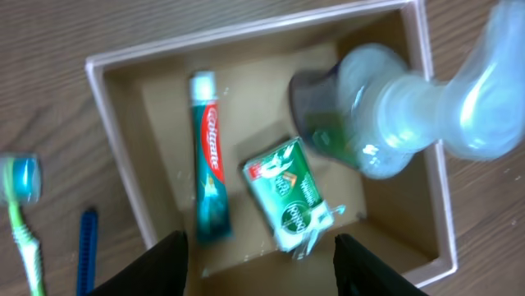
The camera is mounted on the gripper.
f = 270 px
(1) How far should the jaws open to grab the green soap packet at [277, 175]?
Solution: Roughly 0.051 meters.
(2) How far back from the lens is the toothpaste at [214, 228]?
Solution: Roughly 0.231 meters.
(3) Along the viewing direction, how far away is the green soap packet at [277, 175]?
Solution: Roughly 0.229 meters.
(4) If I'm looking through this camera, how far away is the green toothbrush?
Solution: Roughly 0.206 meters.
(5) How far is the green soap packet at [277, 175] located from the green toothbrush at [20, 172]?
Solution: Roughly 0.203 meters.
